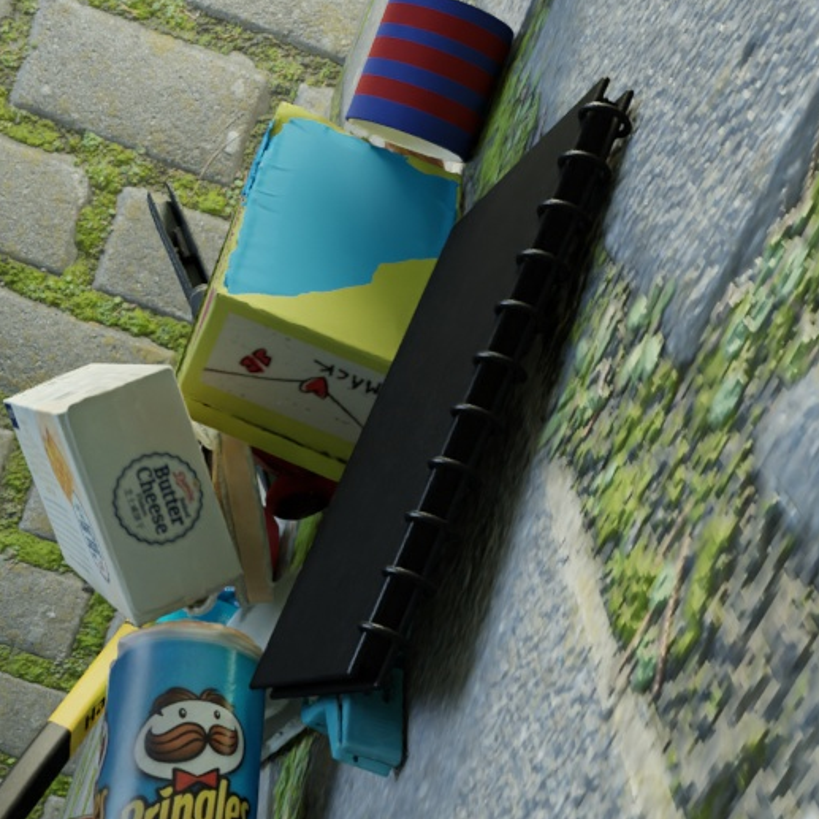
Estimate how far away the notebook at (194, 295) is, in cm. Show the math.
Edge pixels: (155, 193), (276, 482)
True size across the view ≈ 22.3 cm
Size in pixels = √((276 − 155)² + (482 − 193)²) = 313 px
Focal length ≈ 1450 px
Distance = focal length × true size / size in pixels = 1450 × 22.3 / 313 = 103.3 cm
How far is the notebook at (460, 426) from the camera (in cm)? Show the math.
Edge pixels: (601, 81), (303, 697)
True size across the view ≈ 26.3 cm
Size in pixels = √((601 − 303)² + (697 − 81)²) = 684 px
Distance = focal length × true size / size in pixels = 1450 × 26.3 / 684 = 55.8 cm
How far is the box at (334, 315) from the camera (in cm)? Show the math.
Edge pixels: (382, 146), (257, 450)
True size across the view ≈ 17.1 cm
Size in pixels = √((382 − 257)² + (450 − 146)²) = 329 px
Distance = focal length × true size / size in pixels = 1450 × 17.1 / 329 = 75.4 cm
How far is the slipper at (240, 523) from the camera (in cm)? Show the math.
Edge pixels: (214, 429), (261, 604)
True size across the view ≈ 10.2 cm
Size in pixels = √((261 − 214)² + (604 − 429)²) = 181 px
Distance = focal length × true size / size in pixels = 1450 × 10.2 / 181 = 81.7 cm
